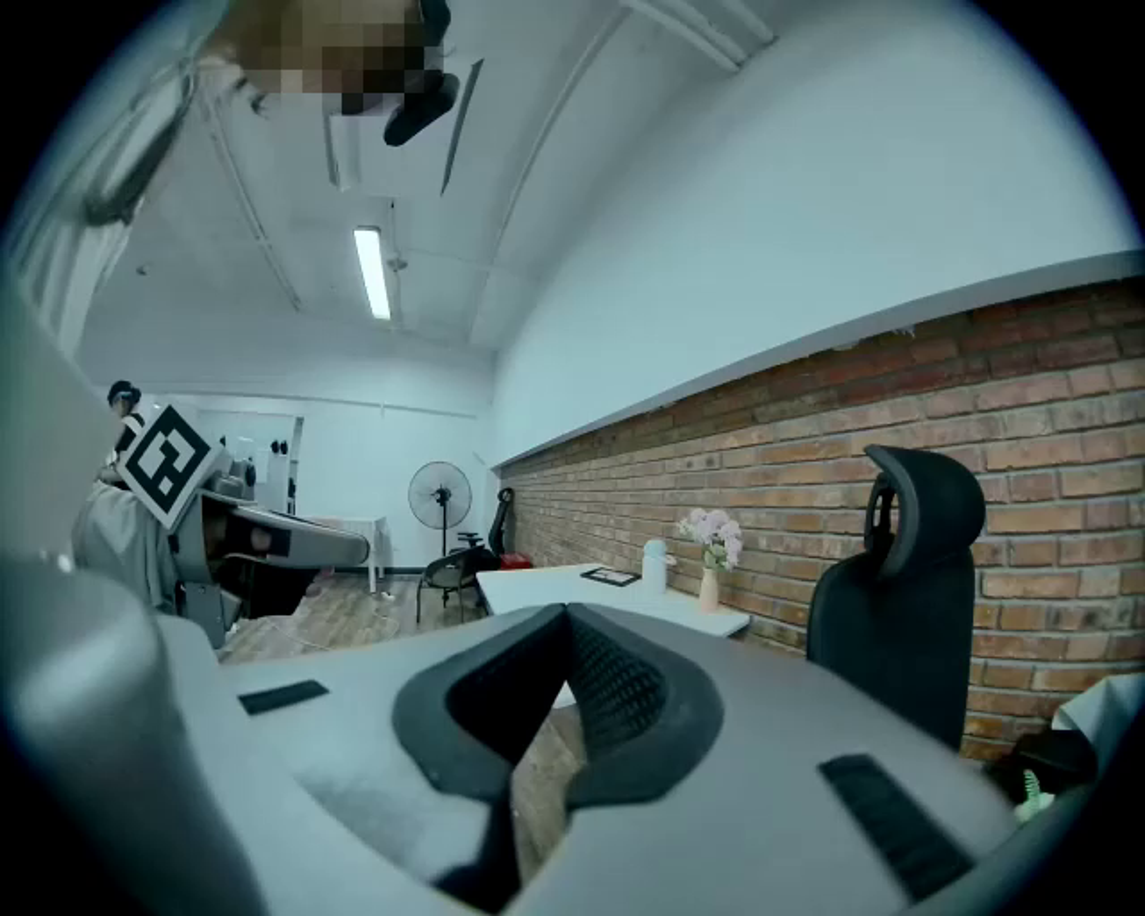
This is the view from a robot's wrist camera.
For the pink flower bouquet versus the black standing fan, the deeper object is the black standing fan.
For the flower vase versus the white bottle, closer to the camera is the flower vase.
